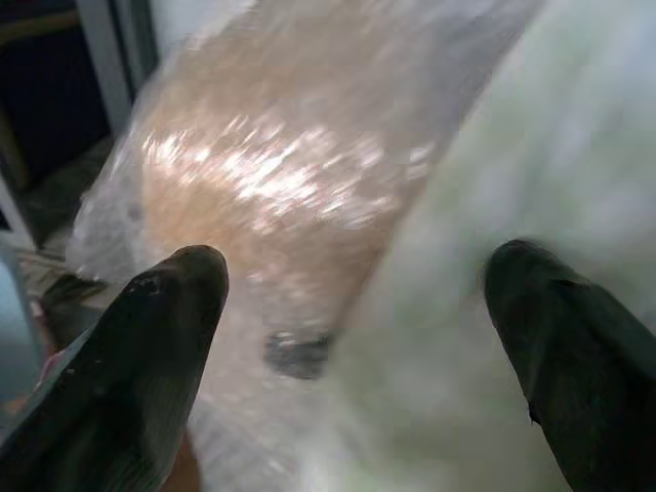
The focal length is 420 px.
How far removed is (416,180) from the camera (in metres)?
0.10

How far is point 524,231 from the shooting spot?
0.10 metres

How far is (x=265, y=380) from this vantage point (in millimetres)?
157

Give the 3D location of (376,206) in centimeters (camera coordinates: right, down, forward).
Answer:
(1.1, -1.0, 10.3)

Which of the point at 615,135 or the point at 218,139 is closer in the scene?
the point at 615,135

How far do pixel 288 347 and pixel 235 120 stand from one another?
73 millimetres

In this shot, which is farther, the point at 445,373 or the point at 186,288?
the point at 445,373

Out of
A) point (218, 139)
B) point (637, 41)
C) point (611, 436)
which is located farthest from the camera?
point (218, 139)

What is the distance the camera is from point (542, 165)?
0.09 metres

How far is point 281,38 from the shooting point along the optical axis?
11.7 cm

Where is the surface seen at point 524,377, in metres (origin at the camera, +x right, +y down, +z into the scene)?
(0.039, 0.027, 0.084)

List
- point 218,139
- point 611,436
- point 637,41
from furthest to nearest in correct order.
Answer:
point 218,139 → point 637,41 → point 611,436

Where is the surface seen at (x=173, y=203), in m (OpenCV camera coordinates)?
(-0.050, -0.013, 0.129)

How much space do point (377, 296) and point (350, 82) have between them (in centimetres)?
5.6

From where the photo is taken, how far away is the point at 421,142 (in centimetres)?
10.2

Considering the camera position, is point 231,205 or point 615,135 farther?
point 231,205

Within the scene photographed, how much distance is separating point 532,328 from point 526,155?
0.04 meters

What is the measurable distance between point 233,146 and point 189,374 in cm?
6.4

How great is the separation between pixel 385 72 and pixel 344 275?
5.3 cm

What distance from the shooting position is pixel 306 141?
0.11 meters

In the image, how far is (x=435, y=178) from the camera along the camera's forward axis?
9.9 cm

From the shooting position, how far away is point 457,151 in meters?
0.10

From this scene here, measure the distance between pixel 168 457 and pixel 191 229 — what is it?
2.83 inches
